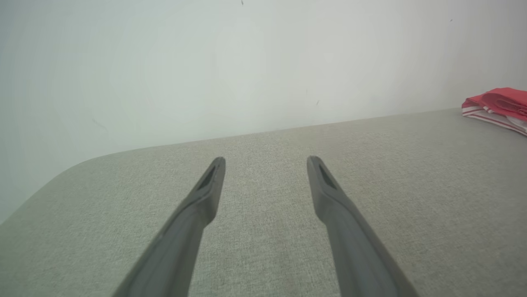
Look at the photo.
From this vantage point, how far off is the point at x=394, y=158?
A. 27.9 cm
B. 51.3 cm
A
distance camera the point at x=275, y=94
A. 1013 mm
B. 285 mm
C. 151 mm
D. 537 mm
D
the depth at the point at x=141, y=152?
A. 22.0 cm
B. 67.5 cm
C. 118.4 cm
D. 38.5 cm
D
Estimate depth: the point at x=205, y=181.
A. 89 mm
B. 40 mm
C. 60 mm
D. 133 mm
A
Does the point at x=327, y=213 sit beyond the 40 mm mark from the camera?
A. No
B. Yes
B
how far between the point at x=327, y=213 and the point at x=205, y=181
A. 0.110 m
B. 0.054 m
B
